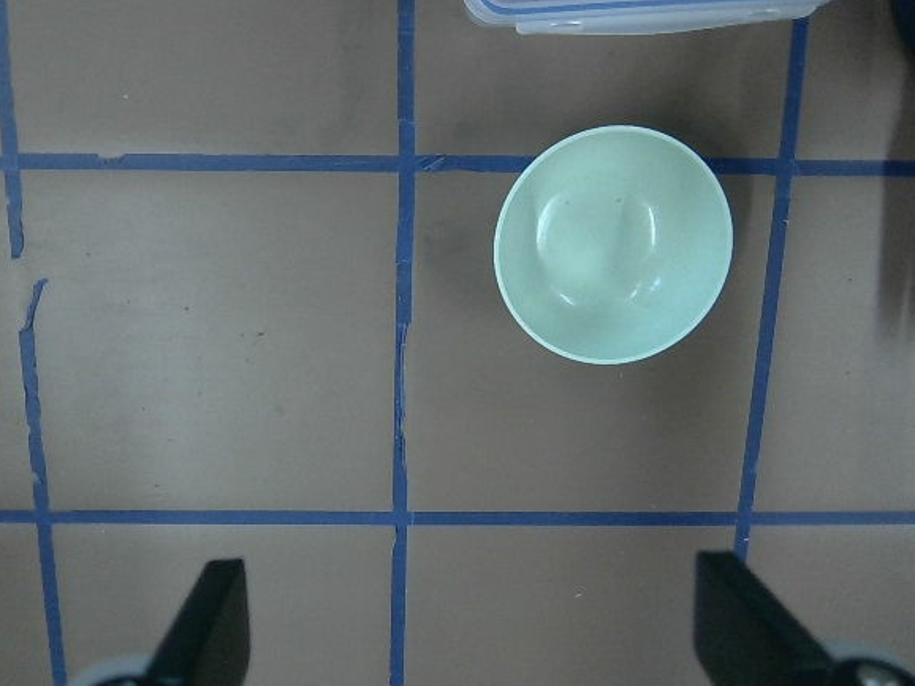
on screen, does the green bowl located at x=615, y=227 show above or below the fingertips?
Above
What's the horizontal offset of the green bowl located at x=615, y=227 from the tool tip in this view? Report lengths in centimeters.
Right: 11.5 centimeters
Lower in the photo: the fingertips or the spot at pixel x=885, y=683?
The spot at pixel x=885, y=683
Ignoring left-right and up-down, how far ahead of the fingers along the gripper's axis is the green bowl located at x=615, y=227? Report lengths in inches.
12.4 inches
